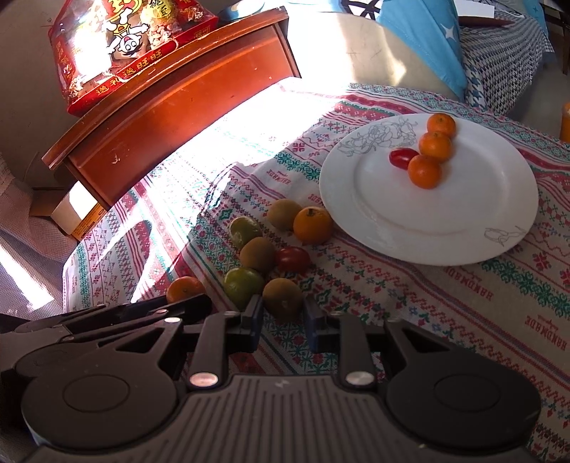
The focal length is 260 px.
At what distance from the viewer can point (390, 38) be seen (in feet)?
0.855

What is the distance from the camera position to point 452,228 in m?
0.163

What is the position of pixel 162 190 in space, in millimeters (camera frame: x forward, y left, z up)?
(358, 174, 73)

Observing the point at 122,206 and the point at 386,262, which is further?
the point at 122,206

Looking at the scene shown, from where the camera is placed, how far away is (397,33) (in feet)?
0.792

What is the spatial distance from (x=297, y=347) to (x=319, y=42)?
0.467 meters

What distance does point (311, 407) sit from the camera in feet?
0.157

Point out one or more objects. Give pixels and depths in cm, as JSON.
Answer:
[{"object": "stem", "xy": [310, 212], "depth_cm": 19.6}, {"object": "red gift box", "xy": [118, 50], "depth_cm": 37.4}, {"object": "red cherry tomato", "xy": [403, 157], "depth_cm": 20.8}, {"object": "white plate", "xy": [445, 228], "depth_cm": 16.6}, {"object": "brown kiwi", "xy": [283, 297], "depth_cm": 13.9}]

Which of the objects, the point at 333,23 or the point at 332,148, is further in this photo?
the point at 333,23

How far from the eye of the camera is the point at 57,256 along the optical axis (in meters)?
0.415

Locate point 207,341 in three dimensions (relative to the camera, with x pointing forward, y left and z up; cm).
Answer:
(7.5, 2.2, -3.1)

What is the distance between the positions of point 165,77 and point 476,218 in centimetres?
44.0

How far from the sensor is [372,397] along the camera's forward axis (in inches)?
1.93

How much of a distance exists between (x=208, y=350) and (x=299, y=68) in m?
0.548

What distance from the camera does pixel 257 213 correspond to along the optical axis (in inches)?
10.03

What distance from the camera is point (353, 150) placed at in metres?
0.250

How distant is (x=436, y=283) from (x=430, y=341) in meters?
0.096

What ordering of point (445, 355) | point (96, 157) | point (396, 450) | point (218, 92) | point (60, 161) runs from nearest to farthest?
point (396, 450)
point (445, 355)
point (60, 161)
point (96, 157)
point (218, 92)
